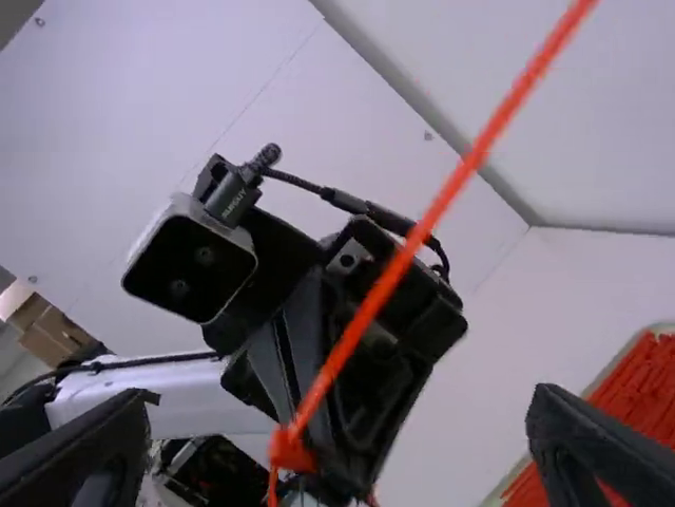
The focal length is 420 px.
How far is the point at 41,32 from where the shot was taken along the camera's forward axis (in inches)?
29.21

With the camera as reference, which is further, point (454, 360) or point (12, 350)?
point (12, 350)

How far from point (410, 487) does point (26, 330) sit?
2996 millimetres

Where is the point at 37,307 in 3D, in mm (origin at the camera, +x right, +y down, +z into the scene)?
(-1998, 327, 2712)

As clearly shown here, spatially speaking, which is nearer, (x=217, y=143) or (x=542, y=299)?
(x=542, y=299)

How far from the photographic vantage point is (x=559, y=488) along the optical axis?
80 millimetres

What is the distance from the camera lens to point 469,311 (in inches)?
33.81

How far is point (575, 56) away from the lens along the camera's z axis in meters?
0.489

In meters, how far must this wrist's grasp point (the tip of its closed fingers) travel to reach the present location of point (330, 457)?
0.023

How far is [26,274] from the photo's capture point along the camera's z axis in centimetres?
78.2

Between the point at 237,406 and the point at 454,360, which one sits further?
the point at 454,360

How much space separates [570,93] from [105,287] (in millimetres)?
850

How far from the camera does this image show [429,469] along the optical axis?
62.6cm

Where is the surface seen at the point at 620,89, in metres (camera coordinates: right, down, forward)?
(0.328, -0.197, 0.477)

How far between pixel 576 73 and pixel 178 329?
31.05 inches

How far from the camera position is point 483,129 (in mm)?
783

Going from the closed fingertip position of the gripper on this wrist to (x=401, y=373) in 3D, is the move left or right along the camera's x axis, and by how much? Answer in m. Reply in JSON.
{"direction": "right", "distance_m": 0.024}

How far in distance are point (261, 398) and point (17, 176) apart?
833 millimetres

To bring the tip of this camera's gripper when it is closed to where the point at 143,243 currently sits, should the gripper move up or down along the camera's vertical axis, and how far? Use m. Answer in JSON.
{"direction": "up", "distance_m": 0.040}

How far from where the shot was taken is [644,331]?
1.612ft

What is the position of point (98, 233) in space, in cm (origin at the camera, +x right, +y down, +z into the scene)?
(-46.2, -4.7, 79.0)

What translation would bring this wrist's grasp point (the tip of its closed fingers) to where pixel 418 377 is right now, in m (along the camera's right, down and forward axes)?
(0.031, 0.013, 0.070)

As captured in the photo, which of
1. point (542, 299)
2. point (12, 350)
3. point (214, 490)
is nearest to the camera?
point (542, 299)

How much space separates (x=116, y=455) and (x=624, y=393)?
21.08 inches

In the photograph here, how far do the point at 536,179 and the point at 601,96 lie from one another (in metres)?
0.279

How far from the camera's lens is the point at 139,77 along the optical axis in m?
0.770

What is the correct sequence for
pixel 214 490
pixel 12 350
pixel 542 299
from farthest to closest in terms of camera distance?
pixel 12 350, pixel 214 490, pixel 542 299
